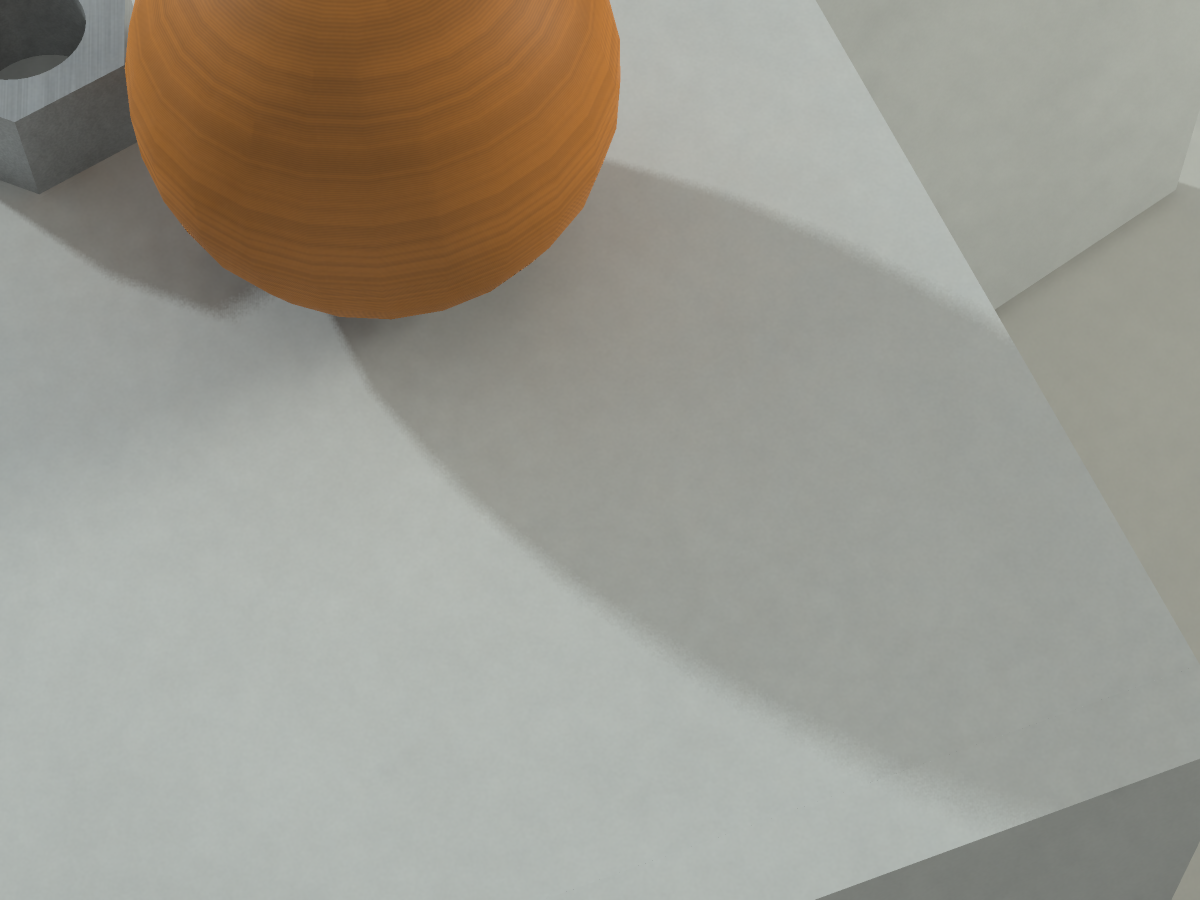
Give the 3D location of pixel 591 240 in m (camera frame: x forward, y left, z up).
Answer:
(0.427, 0.002, 0.038)

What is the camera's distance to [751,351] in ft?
1.356

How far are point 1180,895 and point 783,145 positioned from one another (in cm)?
45.4

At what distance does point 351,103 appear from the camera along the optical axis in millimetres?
360

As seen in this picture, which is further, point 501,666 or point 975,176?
point 975,176

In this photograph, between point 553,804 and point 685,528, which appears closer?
point 553,804

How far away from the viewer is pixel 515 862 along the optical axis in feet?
1.190

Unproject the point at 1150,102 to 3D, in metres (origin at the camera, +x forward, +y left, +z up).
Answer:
(0.894, -0.207, 0.131)

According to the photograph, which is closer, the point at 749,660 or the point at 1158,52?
the point at 749,660

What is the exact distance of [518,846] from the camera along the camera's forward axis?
36.4cm

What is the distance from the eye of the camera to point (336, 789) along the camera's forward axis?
1.213 feet

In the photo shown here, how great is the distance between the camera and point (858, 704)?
37.6cm

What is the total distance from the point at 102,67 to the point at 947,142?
441mm

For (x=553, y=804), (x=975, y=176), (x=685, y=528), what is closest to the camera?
(x=553, y=804)

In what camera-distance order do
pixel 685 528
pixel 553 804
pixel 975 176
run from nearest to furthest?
1. pixel 553 804
2. pixel 685 528
3. pixel 975 176

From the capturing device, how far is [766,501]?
397 mm

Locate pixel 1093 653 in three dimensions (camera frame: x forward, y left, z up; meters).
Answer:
(0.380, -0.079, -0.033)

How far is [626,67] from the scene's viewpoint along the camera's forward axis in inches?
17.69

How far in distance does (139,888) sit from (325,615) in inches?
2.10

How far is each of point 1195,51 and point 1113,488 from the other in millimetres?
166

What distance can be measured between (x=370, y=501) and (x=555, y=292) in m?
0.053

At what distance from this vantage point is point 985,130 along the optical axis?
2.703 feet

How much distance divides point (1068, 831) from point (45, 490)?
0.177 m
